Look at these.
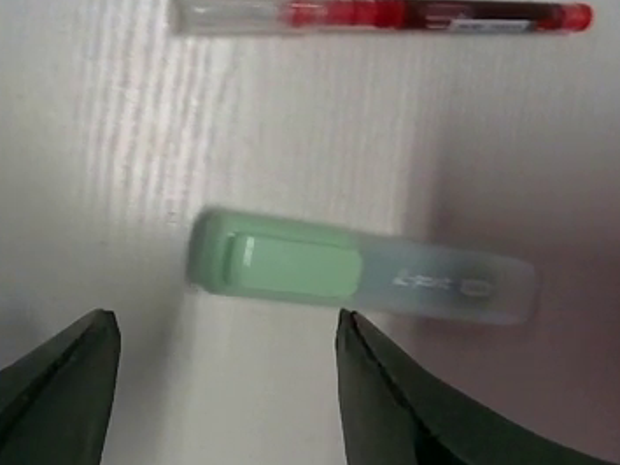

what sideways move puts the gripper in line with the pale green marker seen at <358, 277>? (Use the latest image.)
The left/right displacement of the pale green marker seen at <358, 277> relative to the tool tip is 3.7 cm right.
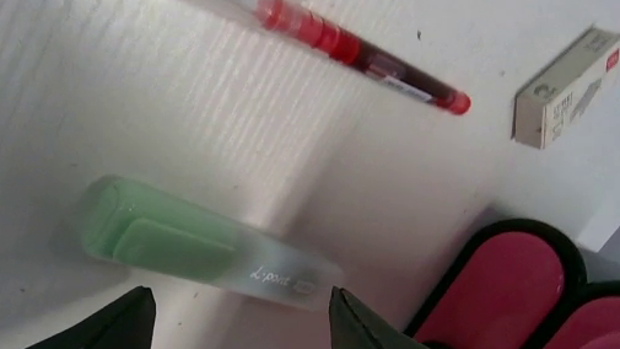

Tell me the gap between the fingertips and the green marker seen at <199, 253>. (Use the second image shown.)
The gap from the gripper tips to the green marker seen at <199, 253> is around 1.8 cm.
